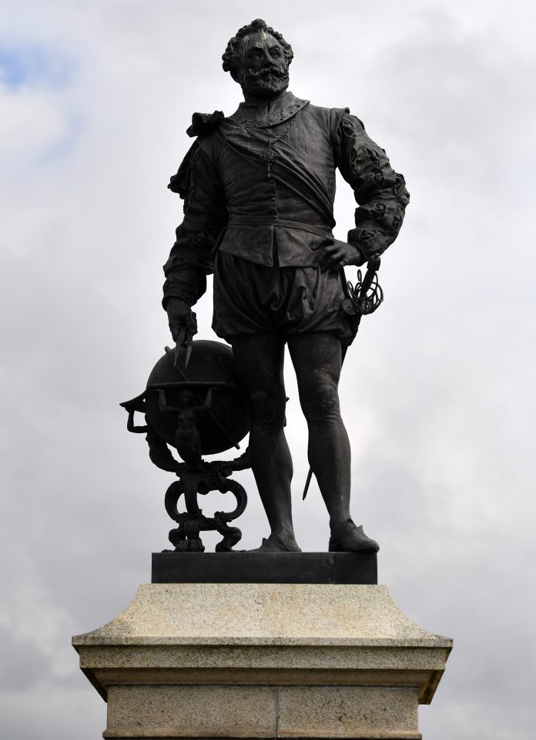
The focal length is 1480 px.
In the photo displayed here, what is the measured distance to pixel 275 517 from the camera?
33.6 feet

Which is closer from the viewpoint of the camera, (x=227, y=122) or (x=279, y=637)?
(x=279, y=637)

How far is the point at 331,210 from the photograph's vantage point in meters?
10.5

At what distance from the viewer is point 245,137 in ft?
34.6

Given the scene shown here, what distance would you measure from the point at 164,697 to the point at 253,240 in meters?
3.18

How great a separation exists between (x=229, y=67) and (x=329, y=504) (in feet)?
10.8

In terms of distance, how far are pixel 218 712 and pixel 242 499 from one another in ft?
5.72

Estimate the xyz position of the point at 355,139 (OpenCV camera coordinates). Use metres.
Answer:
(0.62, -1.65, 10.57)

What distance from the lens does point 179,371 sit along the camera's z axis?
10.3 metres

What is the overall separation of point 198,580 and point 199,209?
9.16ft

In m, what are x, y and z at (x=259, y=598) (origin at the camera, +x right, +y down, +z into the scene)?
(-0.05, 1.46, 9.47)

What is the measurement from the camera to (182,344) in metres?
10.5

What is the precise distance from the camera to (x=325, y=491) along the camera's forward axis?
397 inches

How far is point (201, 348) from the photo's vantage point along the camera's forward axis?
10.5m

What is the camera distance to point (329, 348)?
10.2 metres

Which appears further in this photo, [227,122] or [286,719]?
[227,122]

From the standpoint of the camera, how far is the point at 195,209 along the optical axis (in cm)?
1086

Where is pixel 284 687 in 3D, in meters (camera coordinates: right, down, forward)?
(0.10, 1.95, 9.11)

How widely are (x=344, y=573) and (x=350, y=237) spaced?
2402 mm

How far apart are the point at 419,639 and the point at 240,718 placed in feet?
3.91

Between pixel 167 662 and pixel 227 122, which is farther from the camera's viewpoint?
pixel 227 122
